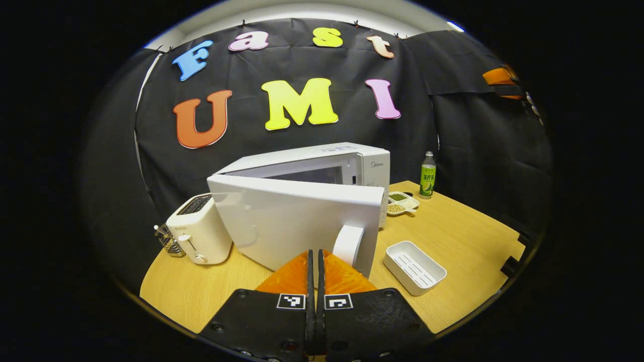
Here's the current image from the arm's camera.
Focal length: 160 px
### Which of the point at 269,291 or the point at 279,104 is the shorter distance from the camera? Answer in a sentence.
The nearer one is the point at 269,291.

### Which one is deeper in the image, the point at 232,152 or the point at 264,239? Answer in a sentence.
It would be the point at 232,152.

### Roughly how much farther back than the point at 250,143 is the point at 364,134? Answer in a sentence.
I'd say 12.9 centimetres.

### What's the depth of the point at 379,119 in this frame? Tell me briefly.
Around 76.4 centimetres.

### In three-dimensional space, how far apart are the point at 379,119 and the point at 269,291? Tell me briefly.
Looks like 90.2 centimetres.

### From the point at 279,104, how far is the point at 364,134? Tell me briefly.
45.4 centimetres or so.

